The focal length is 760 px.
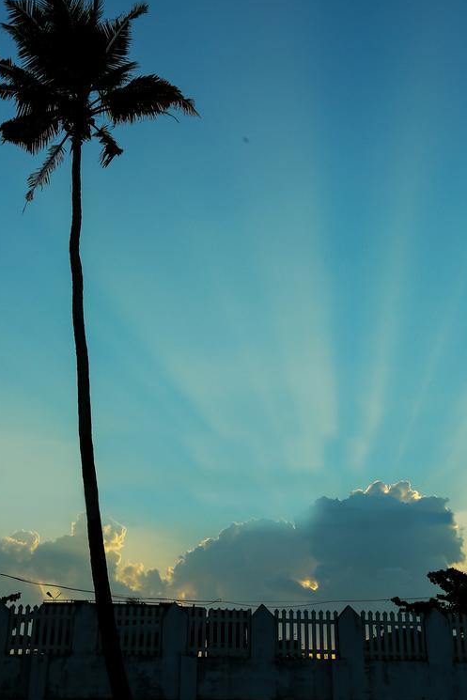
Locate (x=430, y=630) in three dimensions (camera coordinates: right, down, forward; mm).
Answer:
(5445, 7756, 20834)

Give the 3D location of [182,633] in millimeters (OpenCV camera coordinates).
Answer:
(-1370, 7661, 20217)

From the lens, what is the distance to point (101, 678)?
1963 centimetres

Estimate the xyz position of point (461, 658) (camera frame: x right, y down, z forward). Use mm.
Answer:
(6258, 8451, 20692)

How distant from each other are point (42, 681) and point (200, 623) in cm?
438

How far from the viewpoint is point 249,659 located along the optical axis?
2009cm

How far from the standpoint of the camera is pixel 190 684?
64.6 ft

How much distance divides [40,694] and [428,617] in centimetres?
1069

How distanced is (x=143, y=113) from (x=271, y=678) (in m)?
15.6

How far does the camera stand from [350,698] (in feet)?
65.4

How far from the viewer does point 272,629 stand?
2039 centimetres

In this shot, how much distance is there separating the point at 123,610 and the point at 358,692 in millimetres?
6659

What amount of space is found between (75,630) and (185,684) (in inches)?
128

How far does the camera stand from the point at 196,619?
20346 millimetres

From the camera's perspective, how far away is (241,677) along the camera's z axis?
19.9 metres

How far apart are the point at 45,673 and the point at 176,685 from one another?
3456 millimetres

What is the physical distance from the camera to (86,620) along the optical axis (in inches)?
793

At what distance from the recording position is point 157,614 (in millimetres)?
20479
